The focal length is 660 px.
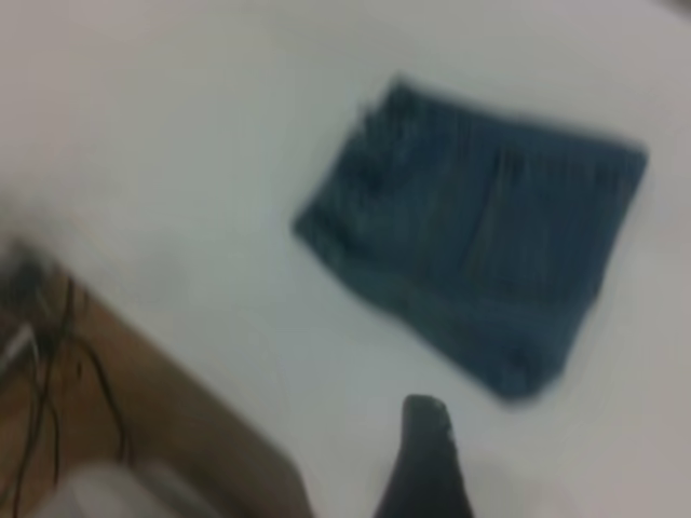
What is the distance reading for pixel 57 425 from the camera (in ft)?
1.839

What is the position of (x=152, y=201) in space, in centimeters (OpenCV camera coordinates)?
(-17.4, -5.9, 61.4)

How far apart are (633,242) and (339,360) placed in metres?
0.273

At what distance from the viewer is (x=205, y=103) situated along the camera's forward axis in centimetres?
64.0

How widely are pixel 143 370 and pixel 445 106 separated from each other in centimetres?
35.8

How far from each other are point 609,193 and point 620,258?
56 millimetres

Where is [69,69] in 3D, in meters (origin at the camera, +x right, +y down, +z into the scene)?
(-0.269, -0.194, 0.660)

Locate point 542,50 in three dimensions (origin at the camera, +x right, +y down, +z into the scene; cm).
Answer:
(19.4, -20.5, 63.4)

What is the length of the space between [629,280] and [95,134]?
0.506 m

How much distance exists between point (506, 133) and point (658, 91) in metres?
0.152

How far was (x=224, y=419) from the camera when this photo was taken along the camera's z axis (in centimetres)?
55.2

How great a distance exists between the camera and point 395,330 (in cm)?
56.3

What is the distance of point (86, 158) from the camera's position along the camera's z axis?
631 millimetres

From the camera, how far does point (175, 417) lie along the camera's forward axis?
55.5cm

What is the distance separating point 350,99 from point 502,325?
0.259 m

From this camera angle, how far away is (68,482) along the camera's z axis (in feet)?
1.799

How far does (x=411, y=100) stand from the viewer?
611mm

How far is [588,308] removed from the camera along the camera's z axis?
54.3 centimetres
